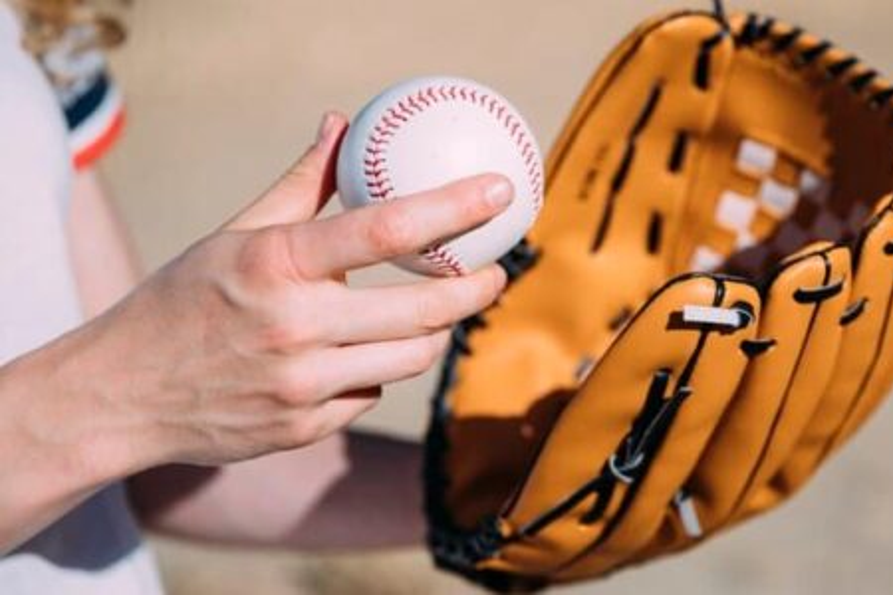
The breadth of the baseball at pixel <439, 157> is about 7.4 centimetres.
